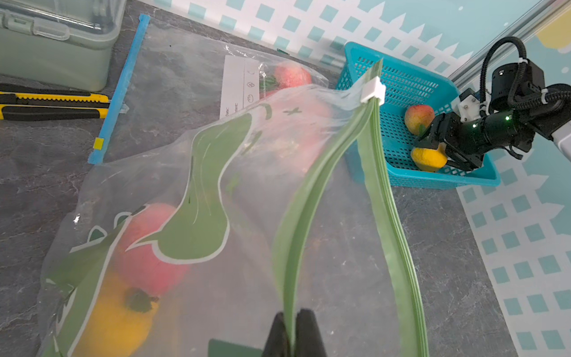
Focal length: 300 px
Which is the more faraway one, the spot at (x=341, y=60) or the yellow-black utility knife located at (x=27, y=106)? spot at (x=341, y=60)
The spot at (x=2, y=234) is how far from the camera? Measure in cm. 29.6
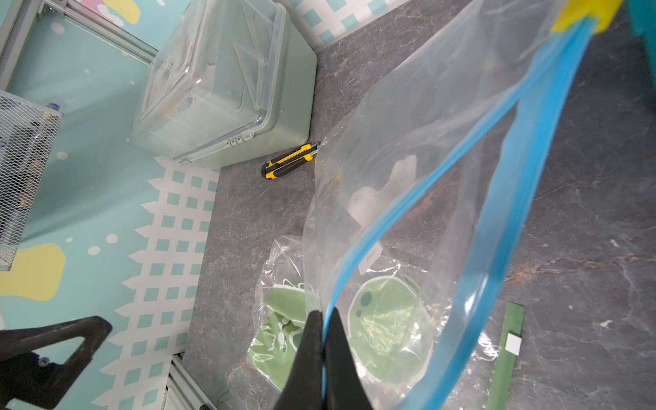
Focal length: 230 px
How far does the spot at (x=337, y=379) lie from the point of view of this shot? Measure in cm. 6.3
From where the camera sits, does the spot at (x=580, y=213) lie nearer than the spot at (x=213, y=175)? Yes.
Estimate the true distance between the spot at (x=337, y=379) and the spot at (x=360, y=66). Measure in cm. 43.5
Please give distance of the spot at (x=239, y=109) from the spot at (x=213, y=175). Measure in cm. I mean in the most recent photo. 45.8
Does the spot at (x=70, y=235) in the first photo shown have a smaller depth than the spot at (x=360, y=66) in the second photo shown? Yes.
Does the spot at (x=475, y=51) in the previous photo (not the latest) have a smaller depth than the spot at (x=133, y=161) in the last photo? No.
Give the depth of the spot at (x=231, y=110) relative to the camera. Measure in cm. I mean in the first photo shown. 40.7
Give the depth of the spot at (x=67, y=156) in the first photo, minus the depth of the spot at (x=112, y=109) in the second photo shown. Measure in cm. -20.8
